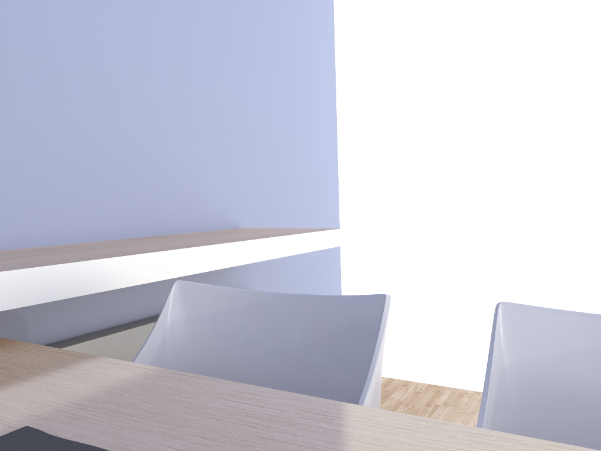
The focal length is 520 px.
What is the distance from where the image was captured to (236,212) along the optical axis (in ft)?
6.78

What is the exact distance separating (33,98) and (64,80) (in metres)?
0.11

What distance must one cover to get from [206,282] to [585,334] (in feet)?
4.68

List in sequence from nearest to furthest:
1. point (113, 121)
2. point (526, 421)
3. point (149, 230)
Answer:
point (526, 421) → point (113, 121) → point (149, 230)

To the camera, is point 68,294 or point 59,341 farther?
point 59,341

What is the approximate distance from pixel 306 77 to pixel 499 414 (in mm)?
2122

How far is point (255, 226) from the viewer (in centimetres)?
218

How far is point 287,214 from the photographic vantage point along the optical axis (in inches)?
94.1

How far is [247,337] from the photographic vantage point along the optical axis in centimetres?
96

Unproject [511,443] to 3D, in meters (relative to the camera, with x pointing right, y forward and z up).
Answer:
(0.18, 0.45, -0.19)

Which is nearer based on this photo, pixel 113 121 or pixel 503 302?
pixel 503 302

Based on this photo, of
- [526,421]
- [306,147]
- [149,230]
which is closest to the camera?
[526,421]

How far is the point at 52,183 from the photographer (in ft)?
4.55

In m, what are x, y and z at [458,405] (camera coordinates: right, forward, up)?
(0.71, 2.35, -0.81)

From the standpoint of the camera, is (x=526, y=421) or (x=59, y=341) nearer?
(x=526, y=421)

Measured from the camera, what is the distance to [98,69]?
151 centimetres

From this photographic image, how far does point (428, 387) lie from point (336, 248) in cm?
85

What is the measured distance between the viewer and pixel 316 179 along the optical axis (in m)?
2.63

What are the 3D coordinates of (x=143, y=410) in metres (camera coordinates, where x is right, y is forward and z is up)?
(-0.17, 0.55, -0.20)

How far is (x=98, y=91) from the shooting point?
1.51 metres

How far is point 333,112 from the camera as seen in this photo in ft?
9.16

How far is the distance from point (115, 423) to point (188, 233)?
132 cm

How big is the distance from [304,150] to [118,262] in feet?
5.34
